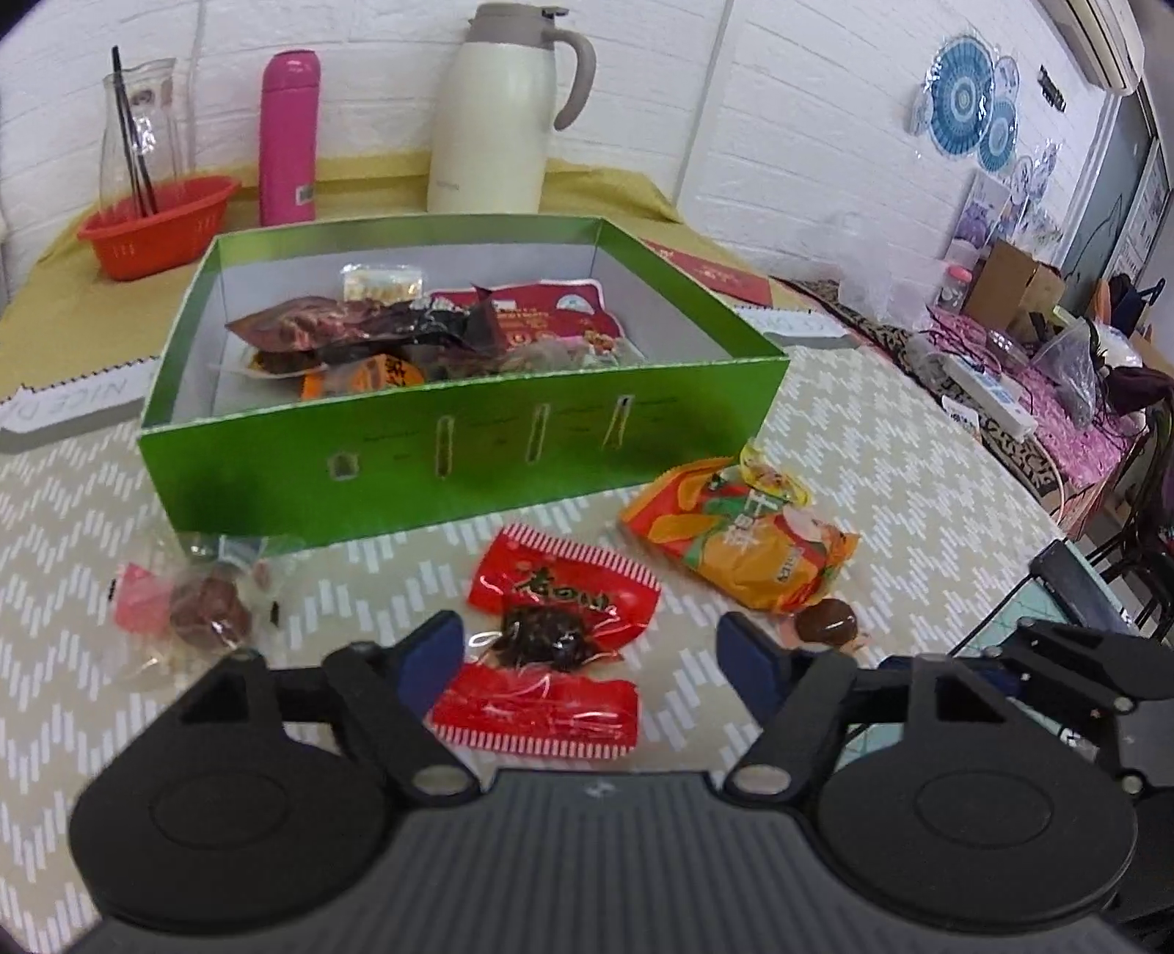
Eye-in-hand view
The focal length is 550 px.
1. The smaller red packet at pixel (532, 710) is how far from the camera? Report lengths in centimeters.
16.0 cm
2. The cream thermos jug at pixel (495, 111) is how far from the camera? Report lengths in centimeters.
44.7 cm
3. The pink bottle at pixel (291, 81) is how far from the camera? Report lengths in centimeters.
34.6 cm
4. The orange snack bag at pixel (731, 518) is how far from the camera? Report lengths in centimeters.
23.3 cm
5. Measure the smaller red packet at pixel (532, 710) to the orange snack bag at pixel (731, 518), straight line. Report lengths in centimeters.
12.1 cm
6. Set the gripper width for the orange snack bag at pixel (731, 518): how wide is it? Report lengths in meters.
0.088 m
